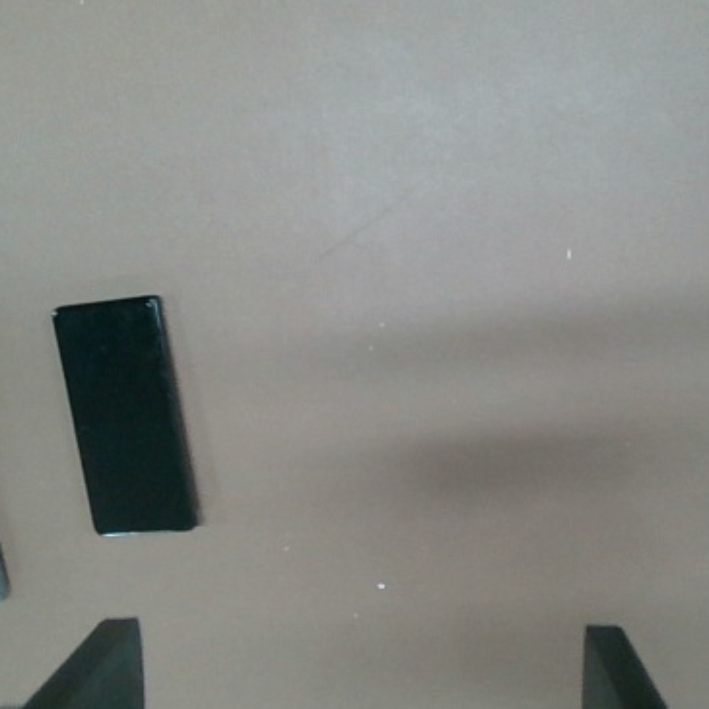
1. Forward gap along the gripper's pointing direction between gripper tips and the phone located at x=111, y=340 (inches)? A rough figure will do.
about 13 in
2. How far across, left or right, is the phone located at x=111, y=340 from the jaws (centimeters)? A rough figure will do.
19 cm left
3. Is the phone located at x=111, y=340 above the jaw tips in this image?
yes
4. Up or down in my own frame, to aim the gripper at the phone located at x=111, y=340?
up
